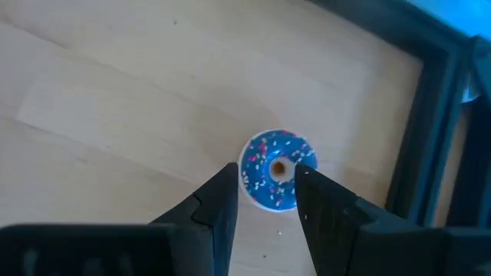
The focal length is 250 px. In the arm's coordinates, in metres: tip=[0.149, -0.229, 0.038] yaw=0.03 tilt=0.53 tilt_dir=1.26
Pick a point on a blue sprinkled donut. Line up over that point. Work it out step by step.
Blue sprinkled donut: pixel (277, 149)
Spot straight below the gripper: (259, 179)
Offset right in the picture ≈ 0.009 m
Offset up in the picture ≈ 0.015 m
Picture right, in the arm's axes = (cos(yaw), sin(yaw)) = (cos(0.03), sin(0.03)) = (1.000, 0.030)
Picture up, in the arm's axes = (-sin(yaw), cos(yaw)) = (-0.030, 1.000)
Move = offset right · picture right + offset up · picture up = 0.009 · (1.000, 0.030) + 0.015 · (-0.030, 1.000) = (0.009, 0.015) m
New position = tip + move = (0.149, -0.229) + (0.009, 0.015) = (0.158, -0.214) m
Length of the move = √(0.009² + 0.015²) = 0.017 m
Lined up before moving (within 0.02 m)? 0.017 < 0.02, so yes
